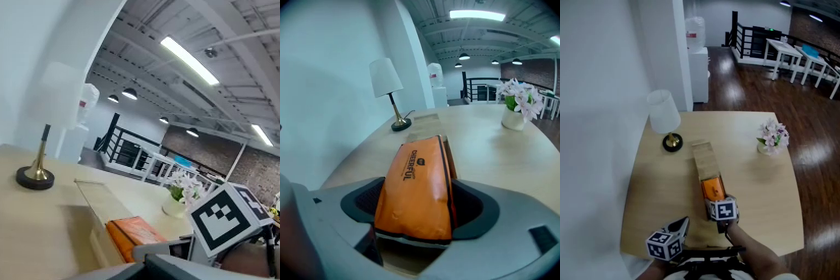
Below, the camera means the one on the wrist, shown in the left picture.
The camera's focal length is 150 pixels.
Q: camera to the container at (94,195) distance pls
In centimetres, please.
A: 39.4 cm from the camera.
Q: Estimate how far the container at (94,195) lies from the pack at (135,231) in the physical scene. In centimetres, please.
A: About 19.3 cm.
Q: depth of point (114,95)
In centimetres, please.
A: About 510.3 cm from the camera.
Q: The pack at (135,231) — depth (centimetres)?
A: 24.2 cm from the camera.
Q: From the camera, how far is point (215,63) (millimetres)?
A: Roughly 2673 mm.
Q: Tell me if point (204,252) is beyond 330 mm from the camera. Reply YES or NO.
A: NO.
